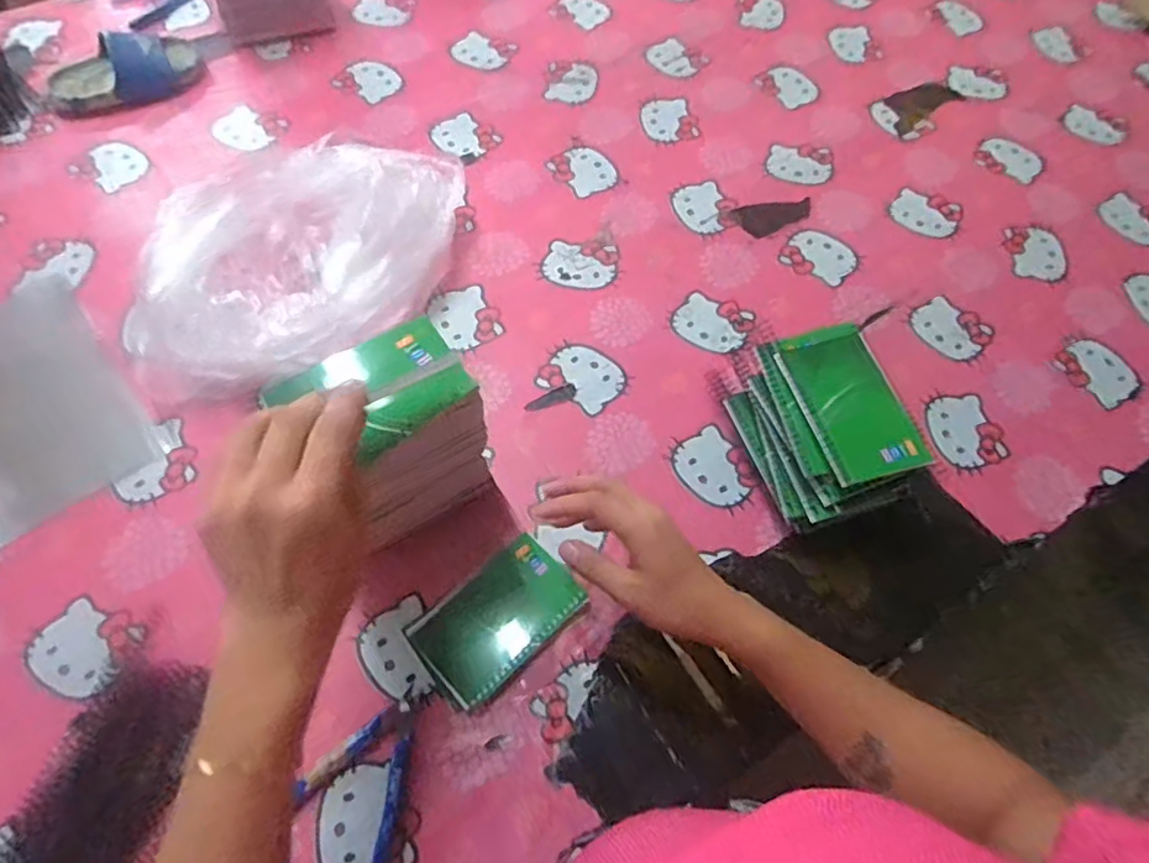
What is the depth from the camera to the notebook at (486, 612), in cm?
57.9
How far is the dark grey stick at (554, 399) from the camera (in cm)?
67.5
